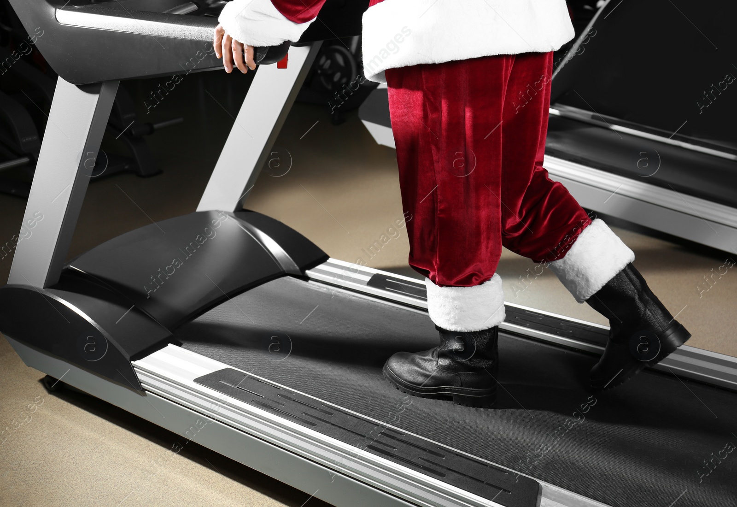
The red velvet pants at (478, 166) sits 197 cm from the camera.
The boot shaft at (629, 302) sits 215 cm from the camera.
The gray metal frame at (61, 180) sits 238 cm from the camera.
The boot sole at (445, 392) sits 222 cm from the camera.
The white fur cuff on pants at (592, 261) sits 216 cm from the camera.
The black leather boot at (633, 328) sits 216 cm from the camera.
